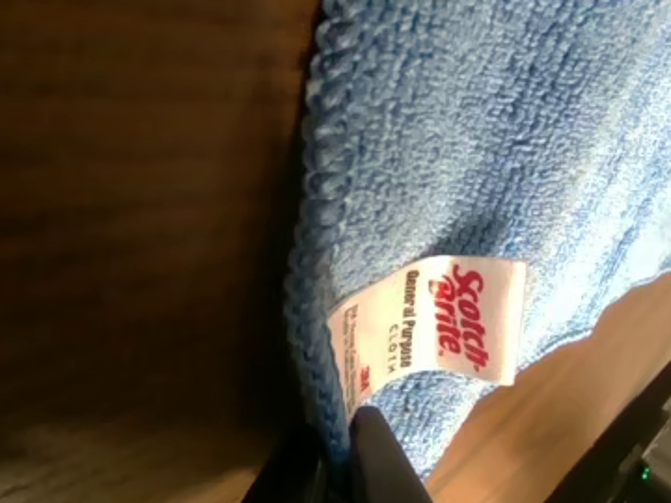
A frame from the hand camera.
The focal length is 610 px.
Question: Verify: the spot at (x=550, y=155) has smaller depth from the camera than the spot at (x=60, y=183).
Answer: no

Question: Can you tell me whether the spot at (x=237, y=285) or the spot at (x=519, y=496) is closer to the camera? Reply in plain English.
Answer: The spot at (x=237, y=285), I think.

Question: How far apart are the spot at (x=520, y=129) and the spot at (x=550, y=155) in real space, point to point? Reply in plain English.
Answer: The distance is about 0.6 inches.

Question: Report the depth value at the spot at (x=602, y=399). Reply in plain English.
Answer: 14.7 inches or so.

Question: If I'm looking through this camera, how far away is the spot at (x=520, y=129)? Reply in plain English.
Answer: The camera is 3.7 inches from the spot at (x=520, y=129).

